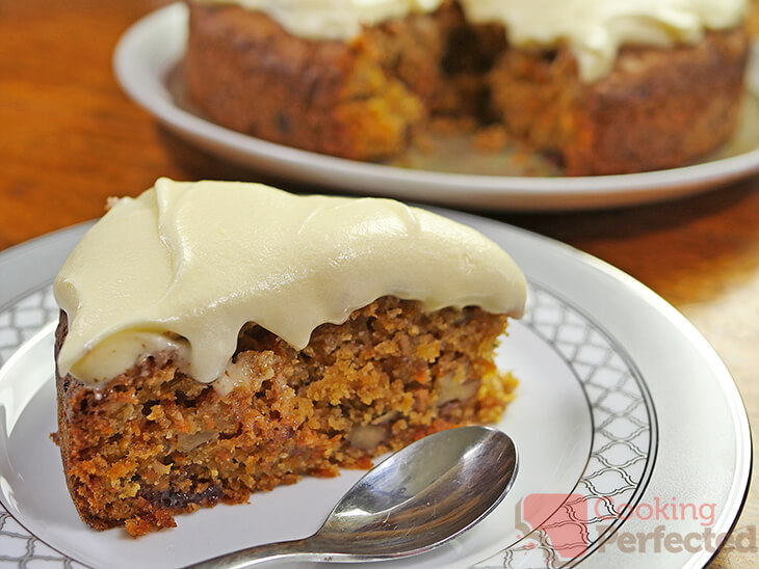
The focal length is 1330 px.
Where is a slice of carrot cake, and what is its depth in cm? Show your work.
Location: (267, 345)
Edges: (59, 390), (521, 287)
Span in pixels = √((521 − 59)² + (390 − 287)²) = 473 px
Actual span ≈ 10.5 cm
Distance = focal length × actual span / span in pixels = 1330 × 10.5 / 473 = 29.5 cm
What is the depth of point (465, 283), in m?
0.307
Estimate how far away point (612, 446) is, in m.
0.299
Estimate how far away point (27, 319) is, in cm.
33.1
